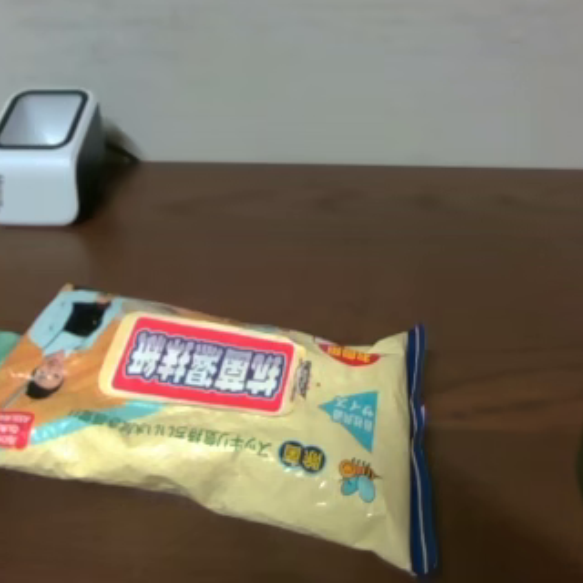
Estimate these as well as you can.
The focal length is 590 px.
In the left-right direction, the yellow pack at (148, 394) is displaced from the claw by 5 centimeters to the left.
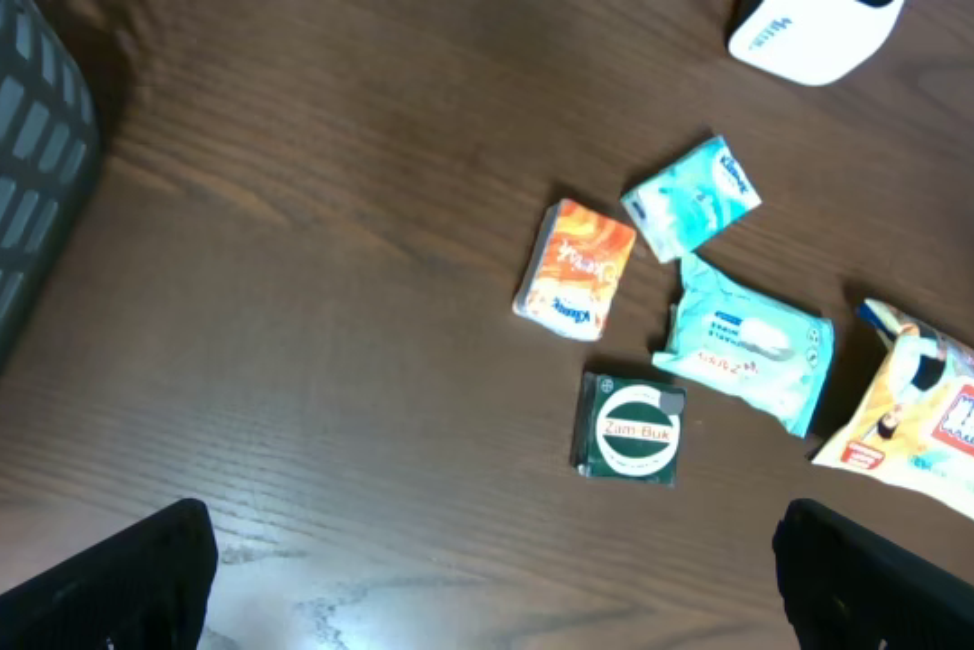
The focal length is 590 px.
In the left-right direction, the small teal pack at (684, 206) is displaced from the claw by 12 centimeters to the right.
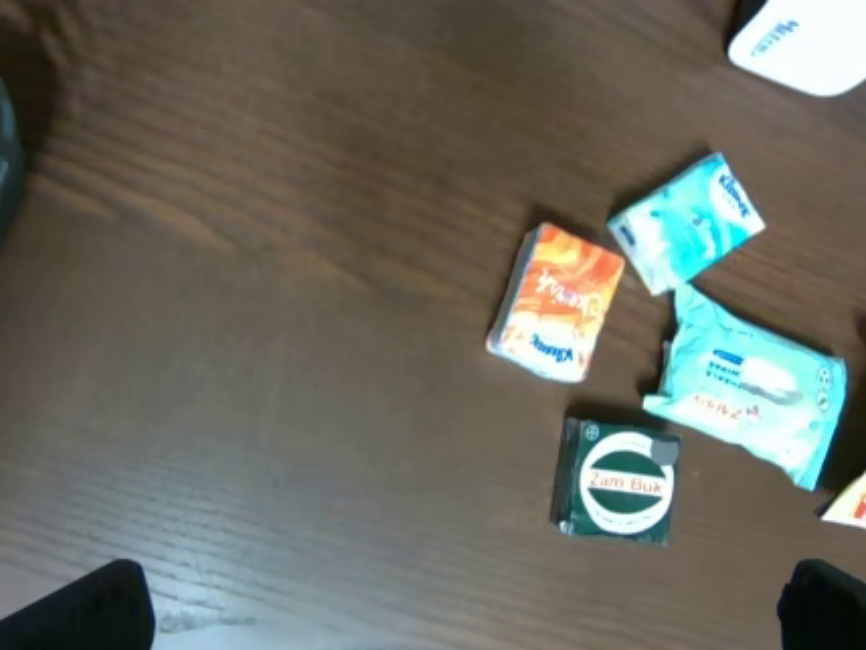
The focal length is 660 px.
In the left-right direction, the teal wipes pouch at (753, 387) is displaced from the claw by 17 centimeters to the right.
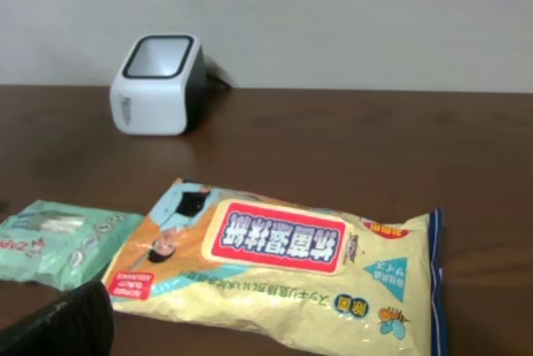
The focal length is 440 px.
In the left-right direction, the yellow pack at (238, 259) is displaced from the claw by 5 centimeters to the left.
